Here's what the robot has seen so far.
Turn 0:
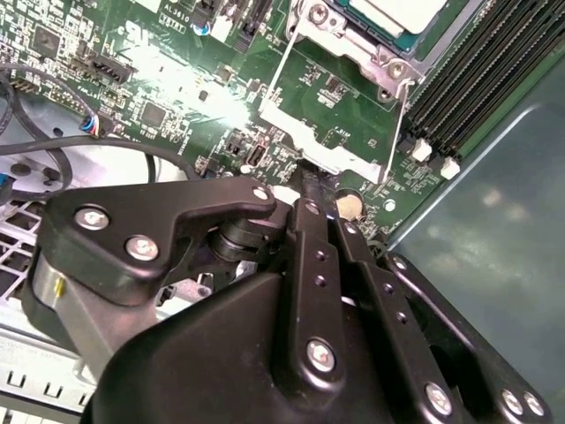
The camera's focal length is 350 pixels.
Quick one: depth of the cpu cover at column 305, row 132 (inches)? 7.6 in.
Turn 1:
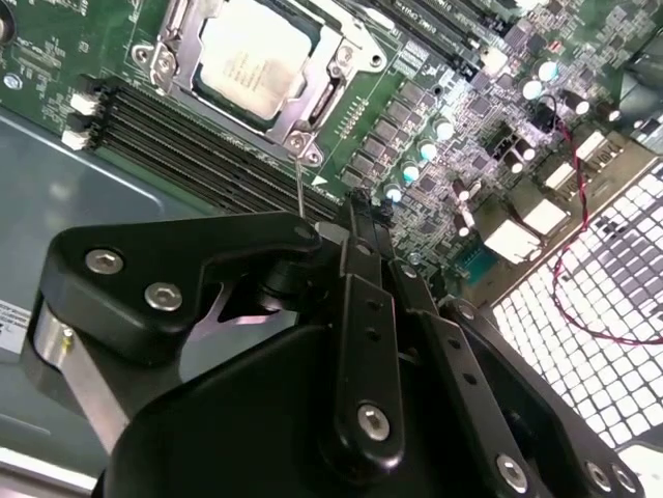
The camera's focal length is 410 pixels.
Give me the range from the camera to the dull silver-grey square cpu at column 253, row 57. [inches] 7.1 in.
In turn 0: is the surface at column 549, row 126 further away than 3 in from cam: Yep.
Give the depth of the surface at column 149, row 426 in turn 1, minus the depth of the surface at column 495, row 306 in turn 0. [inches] -7.8 in.
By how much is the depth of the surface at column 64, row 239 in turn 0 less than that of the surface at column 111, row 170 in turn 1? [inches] 6.1 in.
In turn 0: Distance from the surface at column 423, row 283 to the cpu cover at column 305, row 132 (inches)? 4.3 in.
